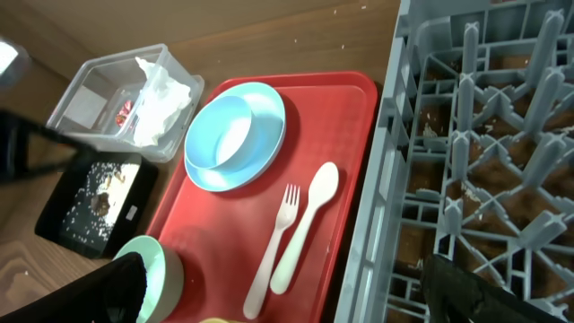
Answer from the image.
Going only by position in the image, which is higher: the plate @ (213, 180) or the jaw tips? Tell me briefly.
The plate @ (213, 180) is higher in the image.

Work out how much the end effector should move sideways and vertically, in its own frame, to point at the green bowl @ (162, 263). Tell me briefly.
Move 0.153 m left and 0.196 m down.

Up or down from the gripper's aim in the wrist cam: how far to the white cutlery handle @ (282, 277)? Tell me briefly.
Moving 0.176 m down aligns it.

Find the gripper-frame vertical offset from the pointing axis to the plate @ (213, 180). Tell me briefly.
The gripper should go 0.133 m down.

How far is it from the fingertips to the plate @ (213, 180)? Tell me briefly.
It's 0.349 m.

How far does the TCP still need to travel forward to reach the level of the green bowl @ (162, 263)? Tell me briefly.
Roughly 0.204 m.

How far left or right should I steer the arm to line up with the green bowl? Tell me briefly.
Approximately 0.153 m left.

